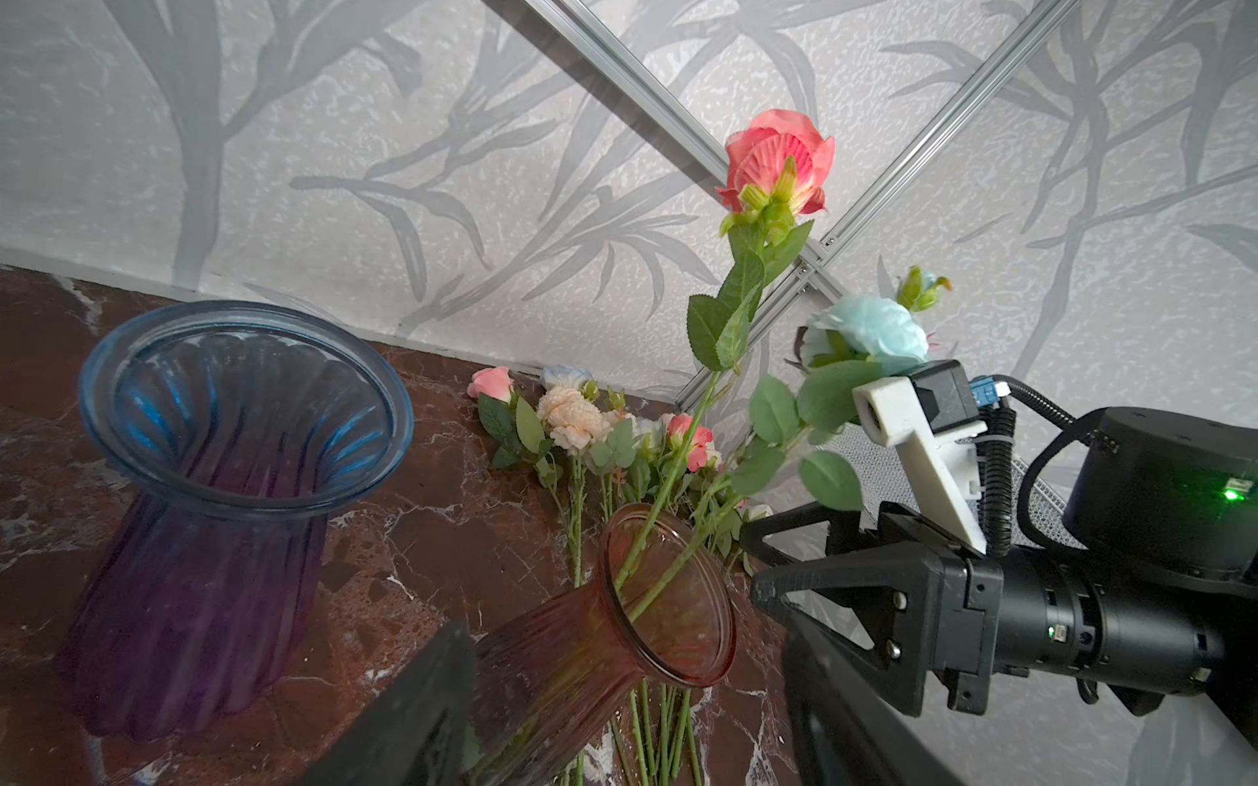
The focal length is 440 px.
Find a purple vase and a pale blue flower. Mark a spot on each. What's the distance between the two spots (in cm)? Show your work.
Purple vase: at (246, 411), depth ≈ 20.2 cm
Pale blue flower: at (557, 374), depth ≈ 64.5 cm
Gap across the image ≈ 7.9 cm
Depth gap = 64.5 − 20.2 = 44.3 cm
Distance = √(gap across the image² + depth gap²) = √(7.9² + 44.3²) = 45.0 cm
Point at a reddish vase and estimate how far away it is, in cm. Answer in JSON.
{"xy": [561, 664], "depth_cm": 26.3}
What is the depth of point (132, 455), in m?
0.137
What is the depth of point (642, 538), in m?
0.275
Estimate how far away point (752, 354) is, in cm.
92.6
